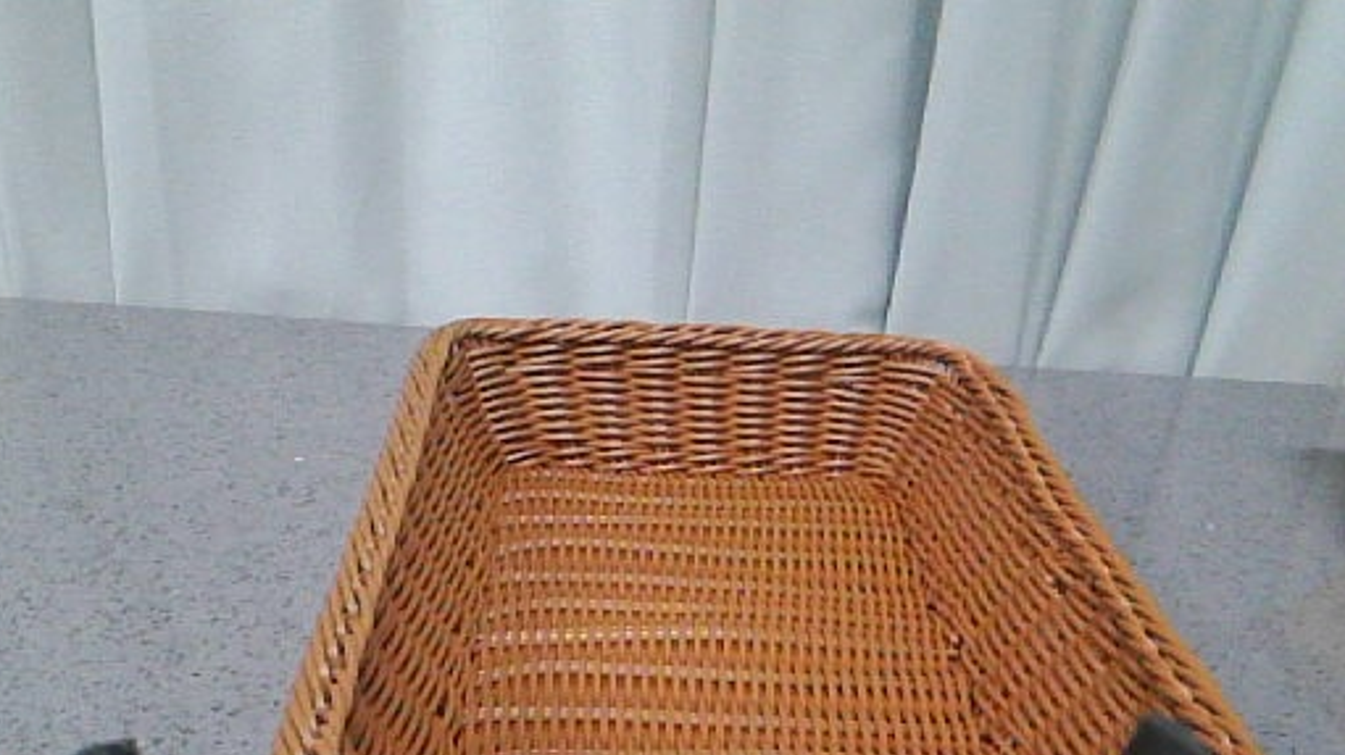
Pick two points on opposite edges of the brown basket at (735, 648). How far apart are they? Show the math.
Actual size: about 24.1 cm
Edge pixels: (309, 651), (1175, 636)
Size in pixels = sqrt((1175 - 309)^2 + (651 - 636)^2) = 866 px
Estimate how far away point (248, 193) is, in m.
0.690
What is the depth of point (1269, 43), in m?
0.682
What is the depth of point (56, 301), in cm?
71.5
